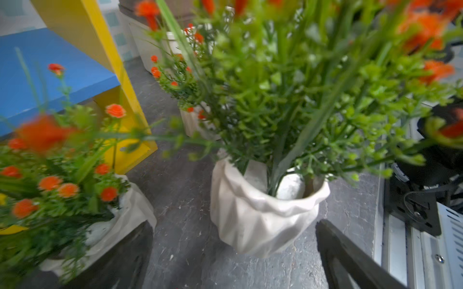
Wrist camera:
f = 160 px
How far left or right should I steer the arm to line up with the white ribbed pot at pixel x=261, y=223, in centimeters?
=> 2cm right
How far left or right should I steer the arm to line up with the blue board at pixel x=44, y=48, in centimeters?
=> 25cm left
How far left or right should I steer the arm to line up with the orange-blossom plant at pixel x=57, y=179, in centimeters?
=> 10cm left
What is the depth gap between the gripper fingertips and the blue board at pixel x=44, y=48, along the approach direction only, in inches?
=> 7in
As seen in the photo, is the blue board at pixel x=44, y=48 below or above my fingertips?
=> above
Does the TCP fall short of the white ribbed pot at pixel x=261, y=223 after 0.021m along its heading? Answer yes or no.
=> no
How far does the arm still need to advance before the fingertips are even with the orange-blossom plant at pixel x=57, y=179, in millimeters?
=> 13mm
